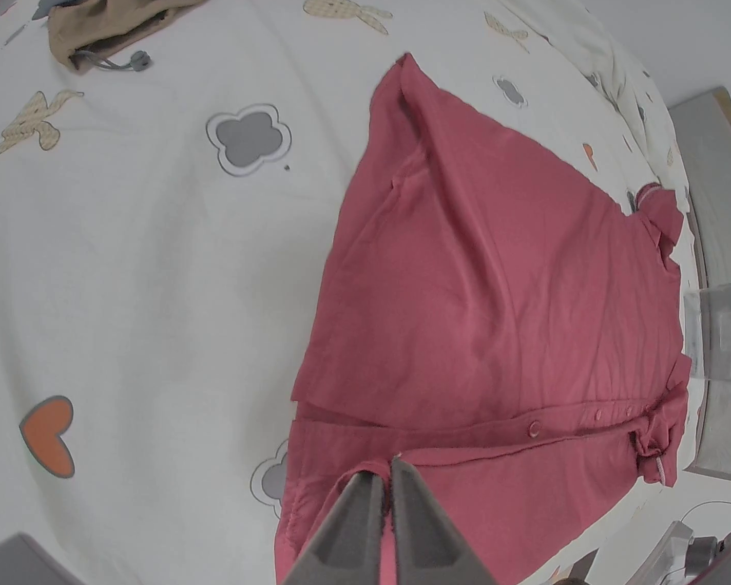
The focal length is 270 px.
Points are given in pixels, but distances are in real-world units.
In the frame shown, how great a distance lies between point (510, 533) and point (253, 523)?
156mm

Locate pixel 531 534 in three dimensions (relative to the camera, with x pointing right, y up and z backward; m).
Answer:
(0.114, -0.165, -0.117)

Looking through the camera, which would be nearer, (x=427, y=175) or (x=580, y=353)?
(x=427, y=175)

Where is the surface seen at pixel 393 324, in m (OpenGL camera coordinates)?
(0.013, -0.015, -0.127)

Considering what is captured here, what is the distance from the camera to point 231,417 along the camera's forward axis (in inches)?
4.20

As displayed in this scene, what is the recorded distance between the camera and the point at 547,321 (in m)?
0.169

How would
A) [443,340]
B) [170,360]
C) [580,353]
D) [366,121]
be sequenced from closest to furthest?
[170,360] < [443,340] < [366,121] < [580,353]

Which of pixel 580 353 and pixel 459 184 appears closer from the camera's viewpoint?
pixel 459 184

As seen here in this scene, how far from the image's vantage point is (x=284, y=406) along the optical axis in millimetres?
114

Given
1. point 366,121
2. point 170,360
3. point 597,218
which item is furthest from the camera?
point 597,218

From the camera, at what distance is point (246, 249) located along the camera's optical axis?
12.2 centimetres

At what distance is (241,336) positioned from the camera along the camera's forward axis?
0.115 meters

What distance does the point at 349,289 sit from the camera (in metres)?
0.124

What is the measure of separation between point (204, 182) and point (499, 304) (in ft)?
0.541

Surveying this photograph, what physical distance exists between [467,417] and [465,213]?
11.4 centimetres

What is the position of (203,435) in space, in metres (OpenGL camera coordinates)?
(-0.076, -0.063, -0.101)

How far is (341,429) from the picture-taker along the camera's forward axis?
0.113 metres

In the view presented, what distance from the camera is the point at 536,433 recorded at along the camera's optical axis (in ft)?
0.491

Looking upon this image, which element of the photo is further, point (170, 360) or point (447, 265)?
point (447, 265)

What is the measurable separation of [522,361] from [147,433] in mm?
212

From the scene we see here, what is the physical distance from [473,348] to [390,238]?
7.4cm

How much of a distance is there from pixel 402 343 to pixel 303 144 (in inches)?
4.75

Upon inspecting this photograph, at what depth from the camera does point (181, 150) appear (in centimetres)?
11.8
